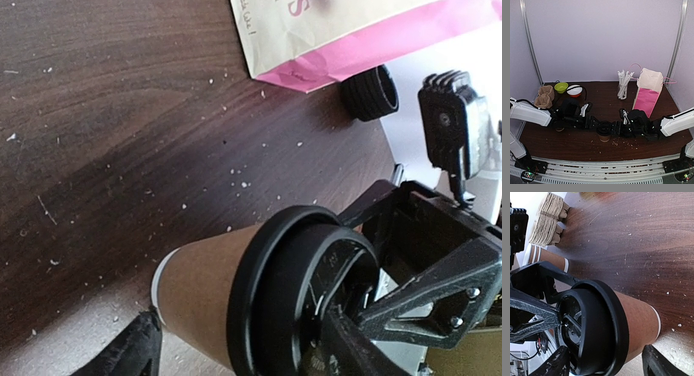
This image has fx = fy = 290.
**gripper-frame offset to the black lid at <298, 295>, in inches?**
0.7 to the right; 0.6 up; 0.0 forward

